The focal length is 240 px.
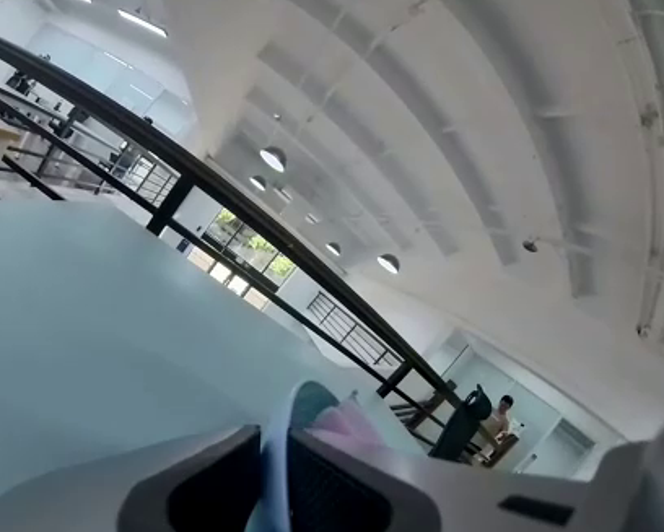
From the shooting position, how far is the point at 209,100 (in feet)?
12.187

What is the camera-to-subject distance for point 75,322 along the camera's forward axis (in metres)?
0.146

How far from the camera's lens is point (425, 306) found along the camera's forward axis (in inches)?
227.75

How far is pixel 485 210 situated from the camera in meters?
4.164

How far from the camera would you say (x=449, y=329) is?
518.0 centimetres

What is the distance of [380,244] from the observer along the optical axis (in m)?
6.868

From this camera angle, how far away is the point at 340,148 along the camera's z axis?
16.253 ft

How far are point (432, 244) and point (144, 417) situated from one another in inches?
250.86

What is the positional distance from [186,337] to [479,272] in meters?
6.110

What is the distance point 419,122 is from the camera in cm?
339.2

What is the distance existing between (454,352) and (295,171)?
5.786m

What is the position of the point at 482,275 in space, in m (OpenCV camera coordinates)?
(3.294, 0.119, 5.259)

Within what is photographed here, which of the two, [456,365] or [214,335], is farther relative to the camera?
[456,365]

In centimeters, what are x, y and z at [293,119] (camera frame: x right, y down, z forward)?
(-65.6, -303.4, 482.4)

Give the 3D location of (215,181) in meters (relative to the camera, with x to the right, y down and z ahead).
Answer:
(-0.380, -0.303, 0.774)

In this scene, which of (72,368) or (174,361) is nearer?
(72,368)

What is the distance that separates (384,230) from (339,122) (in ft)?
9.352

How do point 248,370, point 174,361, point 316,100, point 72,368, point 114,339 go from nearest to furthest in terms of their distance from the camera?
point 72,368 → point 114,339 → point 174,361 → point 248,370 → point 316,100

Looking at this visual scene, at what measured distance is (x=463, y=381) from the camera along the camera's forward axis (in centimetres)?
527.8

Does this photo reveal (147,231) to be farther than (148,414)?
Yes

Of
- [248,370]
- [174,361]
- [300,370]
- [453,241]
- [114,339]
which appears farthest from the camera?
[453,241]

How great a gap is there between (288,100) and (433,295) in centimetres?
508.4

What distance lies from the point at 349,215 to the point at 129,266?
630.7 centimetres
